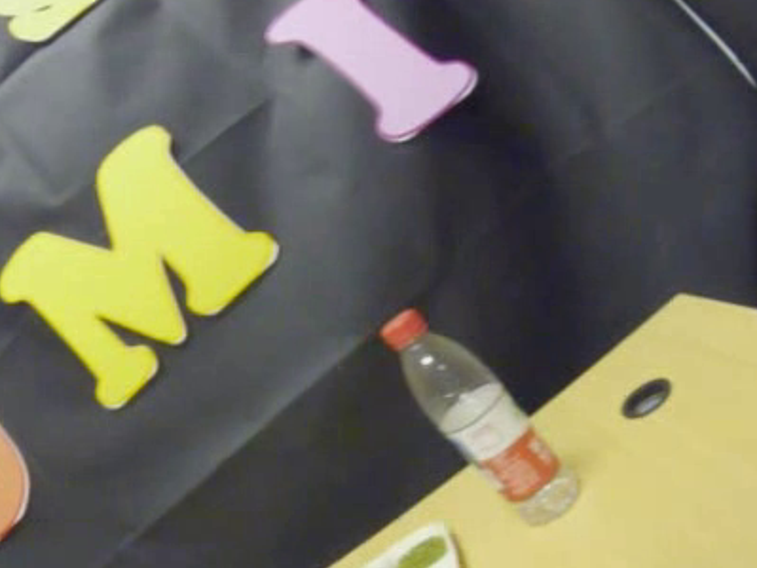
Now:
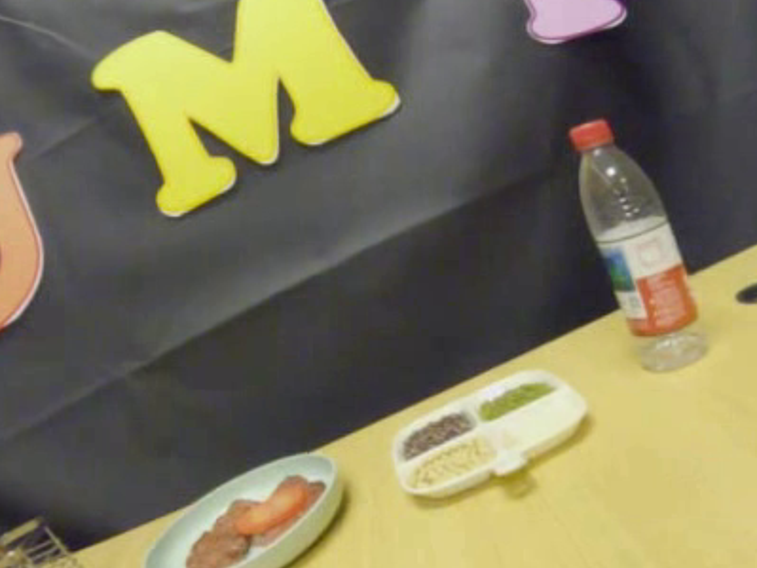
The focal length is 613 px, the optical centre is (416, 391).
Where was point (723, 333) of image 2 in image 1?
[595, 470]
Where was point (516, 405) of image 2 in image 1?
[420, 567]
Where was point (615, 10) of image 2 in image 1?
[463, 77]
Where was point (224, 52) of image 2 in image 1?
[103, 241]
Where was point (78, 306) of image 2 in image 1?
[67, 498]
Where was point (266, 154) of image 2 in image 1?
[175, 334]
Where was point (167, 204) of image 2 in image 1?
[107, 398]
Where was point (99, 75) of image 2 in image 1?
[4, 288]
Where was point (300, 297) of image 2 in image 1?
[247, 456]
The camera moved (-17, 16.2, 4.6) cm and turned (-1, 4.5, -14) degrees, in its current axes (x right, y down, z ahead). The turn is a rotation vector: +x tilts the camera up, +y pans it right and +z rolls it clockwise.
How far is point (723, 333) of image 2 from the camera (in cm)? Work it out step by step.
Same point in image 1: (595, 470)
Lens distortion: too large to triangulate
Depth by eye ≈ 50.2 cm
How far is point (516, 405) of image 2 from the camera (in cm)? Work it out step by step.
Same point in image 1: (420, 567)
Lens distortion: too large to triangulate
Depth by eye ≈ 52.4 cm
